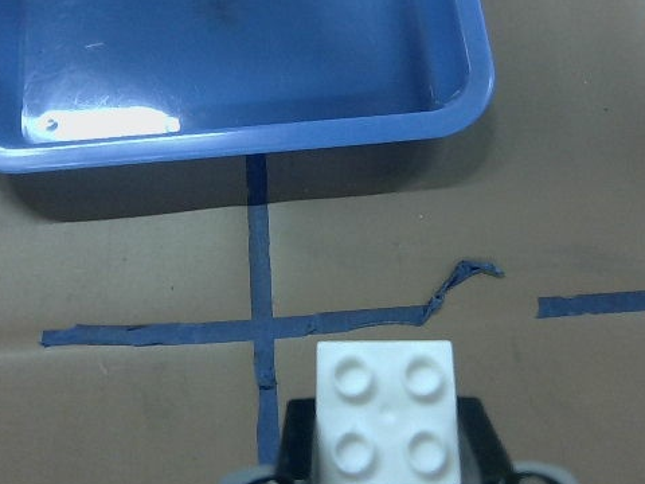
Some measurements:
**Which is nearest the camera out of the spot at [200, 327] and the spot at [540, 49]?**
spot at [200, 327]

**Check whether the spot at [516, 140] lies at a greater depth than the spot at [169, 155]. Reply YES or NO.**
YES

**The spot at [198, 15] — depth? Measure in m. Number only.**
0.34

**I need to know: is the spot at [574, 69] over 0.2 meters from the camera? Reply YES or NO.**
YES

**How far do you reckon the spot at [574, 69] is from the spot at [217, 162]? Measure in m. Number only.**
0.20

